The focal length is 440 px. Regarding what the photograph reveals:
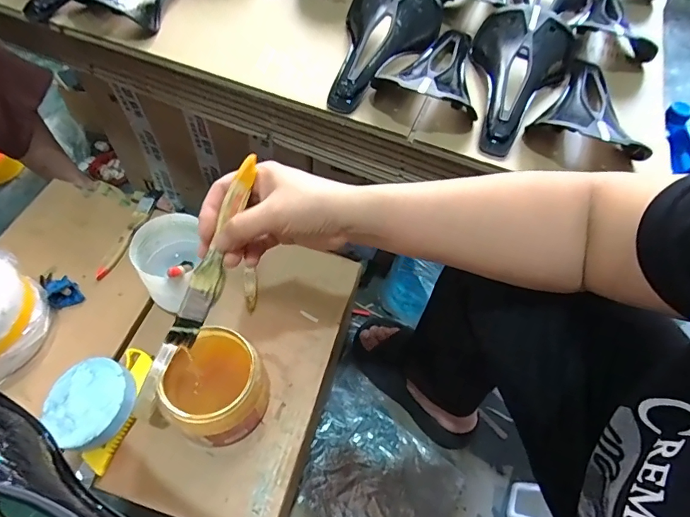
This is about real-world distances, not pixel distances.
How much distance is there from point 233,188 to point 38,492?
223 millimetres

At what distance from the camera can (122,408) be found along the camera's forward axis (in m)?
0.467

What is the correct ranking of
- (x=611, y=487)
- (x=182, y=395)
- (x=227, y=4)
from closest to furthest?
1. (x=611, y=487)
2. (x=182, y=395)
3. (x=227, y=4)

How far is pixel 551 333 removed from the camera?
1.221 ft

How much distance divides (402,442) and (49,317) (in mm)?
553

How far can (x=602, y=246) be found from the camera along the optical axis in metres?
0.324

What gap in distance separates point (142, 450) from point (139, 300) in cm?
19.2

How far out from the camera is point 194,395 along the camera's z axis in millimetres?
457

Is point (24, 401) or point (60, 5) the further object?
point (60, 5)

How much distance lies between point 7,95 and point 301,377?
59.2cm

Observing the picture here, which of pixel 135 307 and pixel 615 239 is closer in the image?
pixel 615 239

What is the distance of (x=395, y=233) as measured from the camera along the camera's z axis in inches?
13.94

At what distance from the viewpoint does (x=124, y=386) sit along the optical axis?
0.474 meters

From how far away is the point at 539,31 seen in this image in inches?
23.04

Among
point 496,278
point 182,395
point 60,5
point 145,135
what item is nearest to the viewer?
point 496,278

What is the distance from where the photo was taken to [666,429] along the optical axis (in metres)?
0.265

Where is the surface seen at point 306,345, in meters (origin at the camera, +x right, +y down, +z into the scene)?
(-0.049, 0.111, 0.560)

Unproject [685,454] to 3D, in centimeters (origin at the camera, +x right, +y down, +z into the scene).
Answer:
(19.1, 11.0, 24.5)

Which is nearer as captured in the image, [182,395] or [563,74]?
[182,395]

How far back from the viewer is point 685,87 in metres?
1.342

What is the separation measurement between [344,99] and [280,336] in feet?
1.005

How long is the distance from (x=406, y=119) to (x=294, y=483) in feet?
1.873

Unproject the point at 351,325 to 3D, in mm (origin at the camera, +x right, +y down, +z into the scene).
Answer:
(13, 129, 848)
